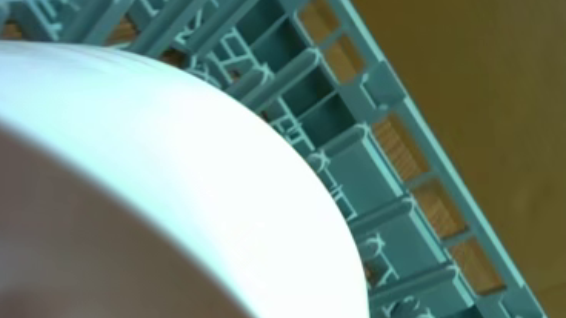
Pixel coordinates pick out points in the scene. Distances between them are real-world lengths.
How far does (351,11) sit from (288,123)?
0.091 m

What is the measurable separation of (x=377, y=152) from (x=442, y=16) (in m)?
0.192

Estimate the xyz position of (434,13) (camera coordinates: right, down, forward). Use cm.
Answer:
(14.1, -13.6, 45.9)

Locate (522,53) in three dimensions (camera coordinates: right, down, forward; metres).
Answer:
(0.213, -0.096, 0.426)

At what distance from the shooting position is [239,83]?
0.334m

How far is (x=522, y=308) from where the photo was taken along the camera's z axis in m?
0.336

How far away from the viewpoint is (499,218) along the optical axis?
490 mm

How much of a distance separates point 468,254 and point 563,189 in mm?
172

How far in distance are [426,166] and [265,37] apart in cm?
14.8

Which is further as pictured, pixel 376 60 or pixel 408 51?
pixel 408 51

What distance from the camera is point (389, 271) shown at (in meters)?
0.351

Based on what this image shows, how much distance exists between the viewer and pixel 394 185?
1.108 feet

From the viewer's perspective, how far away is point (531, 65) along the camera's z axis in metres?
0.425

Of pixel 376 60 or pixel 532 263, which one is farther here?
pixel 532 263

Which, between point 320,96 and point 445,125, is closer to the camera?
point 320,96

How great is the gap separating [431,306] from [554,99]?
0.223 metres

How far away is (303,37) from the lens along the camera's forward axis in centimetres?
35.5

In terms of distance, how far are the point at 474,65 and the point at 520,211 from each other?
15.5cm

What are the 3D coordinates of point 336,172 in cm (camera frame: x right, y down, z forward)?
(3.8, 1.0, 35.3)

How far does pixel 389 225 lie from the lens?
1.122ft

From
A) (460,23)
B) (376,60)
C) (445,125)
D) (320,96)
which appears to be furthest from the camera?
(445,125)

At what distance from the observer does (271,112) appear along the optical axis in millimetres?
379

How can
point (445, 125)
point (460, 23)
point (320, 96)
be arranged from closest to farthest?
1. point (320, 96)
2. point (460, 23)
3. point (445, 125)
